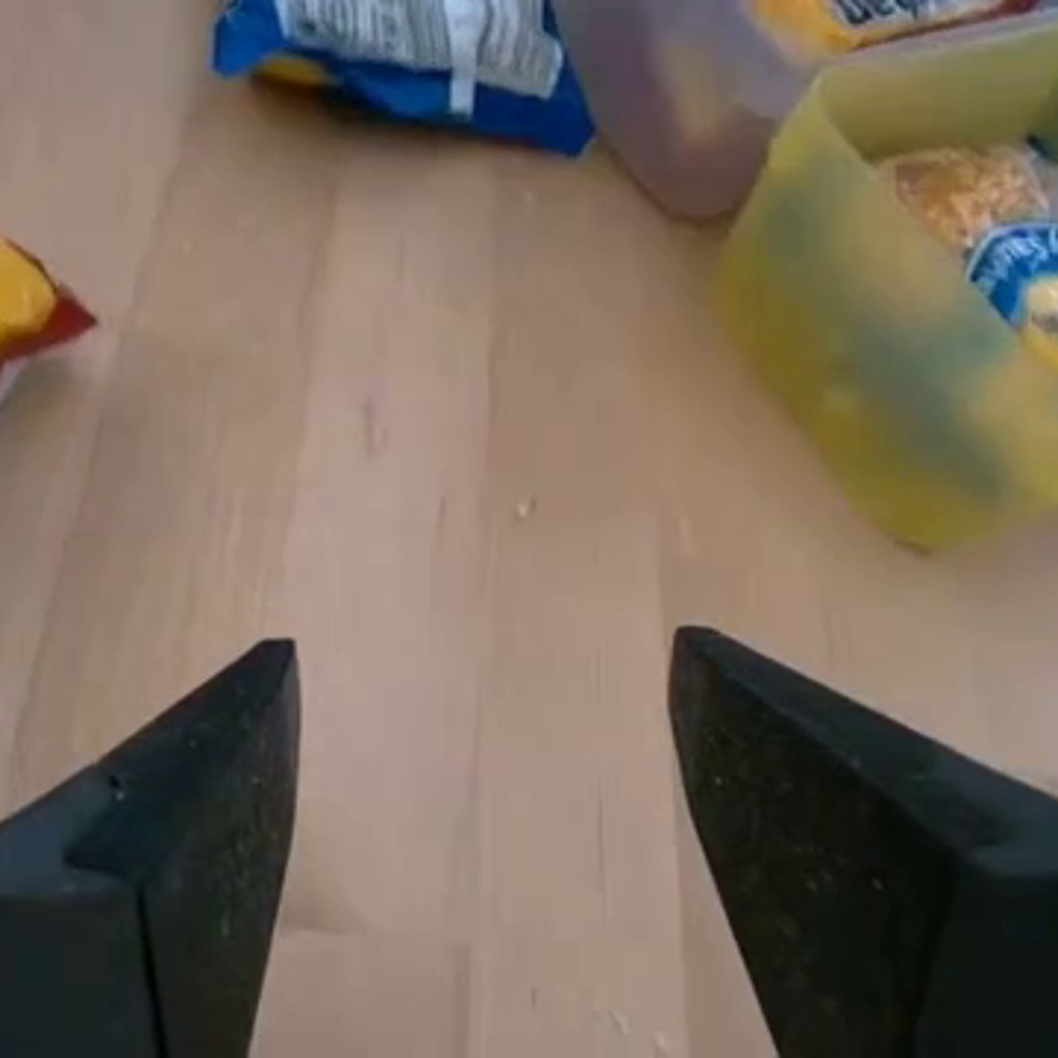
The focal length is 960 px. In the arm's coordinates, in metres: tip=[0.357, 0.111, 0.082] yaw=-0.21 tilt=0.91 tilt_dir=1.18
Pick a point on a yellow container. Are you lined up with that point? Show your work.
Yellow container: at (962, 445)
Spot straight below the gripper: (330, 859)
Error right in the image ≈ 0.149 m
Error up in the image ≈ 0.098 m
Image right, in the arm's axes = (cos(yaw), sin(yaw)) = (cos(-0.21), sin(-0.21)) = (0.978, -0.208)
Image up, in the arm's axes = (-sin(yaw), cos(yaw)) = (0.208, 0.978)
Move = error right * image right + error up * image up = 0.149 * (0.978, -0.208) + 0.098 * (0.208, 0.978) = (0.166, 0.065) m
New position = tip + move = (0.357, 0.111) + (0.166, 0.065) = (0.523, 0.176) m
Distance to move = sqrt(0.166^2 + 0.065^2) = 0.178 m
Lined up (within 0.02 m)? 0.178 >= 0.02, so no
